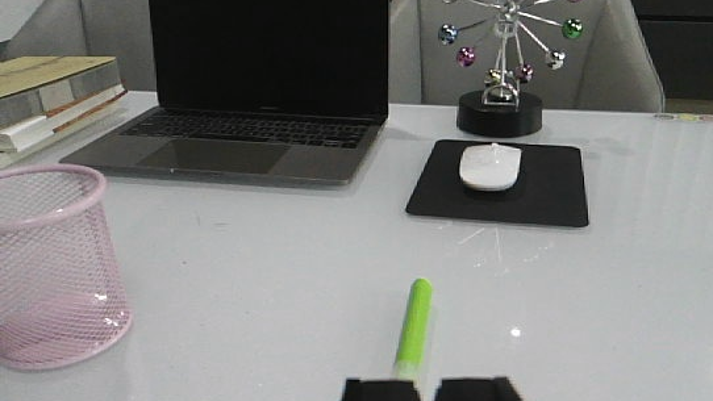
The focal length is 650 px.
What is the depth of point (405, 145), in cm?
74.7
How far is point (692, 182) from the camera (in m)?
0.66
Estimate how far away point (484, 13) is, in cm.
99.2
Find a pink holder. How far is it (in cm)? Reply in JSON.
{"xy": [66, 310], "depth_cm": 38.7}
